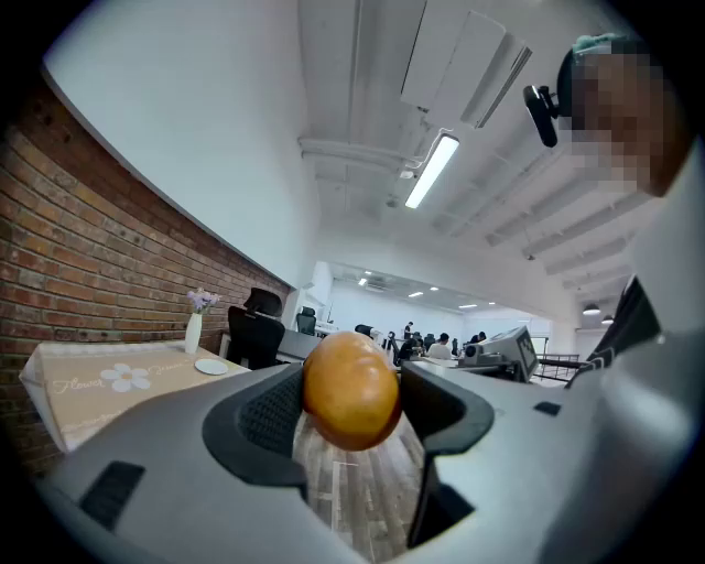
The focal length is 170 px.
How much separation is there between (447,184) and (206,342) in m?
3.58

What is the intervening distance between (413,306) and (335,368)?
6.06 meters

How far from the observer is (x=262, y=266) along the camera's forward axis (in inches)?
62.29

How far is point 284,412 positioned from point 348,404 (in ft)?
0.10

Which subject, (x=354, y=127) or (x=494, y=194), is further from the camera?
(x=494, y=194)

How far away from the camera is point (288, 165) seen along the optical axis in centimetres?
146.7

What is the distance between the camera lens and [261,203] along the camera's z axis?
1.27 meters

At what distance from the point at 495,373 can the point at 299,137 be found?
2251 millimetres

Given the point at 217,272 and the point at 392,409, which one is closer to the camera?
the point at 392,409

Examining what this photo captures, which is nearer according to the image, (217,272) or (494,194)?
(217,272)

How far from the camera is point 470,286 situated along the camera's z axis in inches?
136.81

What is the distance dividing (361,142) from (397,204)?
1032 millimetres

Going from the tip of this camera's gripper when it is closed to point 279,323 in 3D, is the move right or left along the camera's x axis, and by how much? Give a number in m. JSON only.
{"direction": "left", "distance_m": 0.548}

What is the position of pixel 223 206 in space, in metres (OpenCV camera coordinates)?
(-0.823, -0.483, 0.853)

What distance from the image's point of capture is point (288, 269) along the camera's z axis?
91.38 inches

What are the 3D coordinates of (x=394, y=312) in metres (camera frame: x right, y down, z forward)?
(1.466, 1.040, 5.557)

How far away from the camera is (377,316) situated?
5467 millimetres

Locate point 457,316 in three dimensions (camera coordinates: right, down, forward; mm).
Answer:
(4055, 1335, 5714)

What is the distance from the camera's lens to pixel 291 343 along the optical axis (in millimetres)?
1597

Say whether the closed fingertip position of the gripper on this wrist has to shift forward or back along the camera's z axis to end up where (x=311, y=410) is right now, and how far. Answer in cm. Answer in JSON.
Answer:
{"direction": "back", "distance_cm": 3.8}

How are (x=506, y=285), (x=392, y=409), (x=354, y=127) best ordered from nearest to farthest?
1. (x=392, y=409)
2. (x=354, y=127)
3. (x=506, y=285)

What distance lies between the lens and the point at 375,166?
1.70m

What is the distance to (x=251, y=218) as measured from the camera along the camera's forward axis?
3.923 ft

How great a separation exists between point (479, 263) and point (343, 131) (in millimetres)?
4126

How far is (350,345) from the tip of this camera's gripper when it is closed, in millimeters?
30

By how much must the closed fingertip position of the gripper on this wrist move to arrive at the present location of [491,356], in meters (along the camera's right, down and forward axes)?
(0.179, 0.046, 0.063)

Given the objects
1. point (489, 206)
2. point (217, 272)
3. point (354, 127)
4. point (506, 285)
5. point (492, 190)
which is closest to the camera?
point (217, 272)
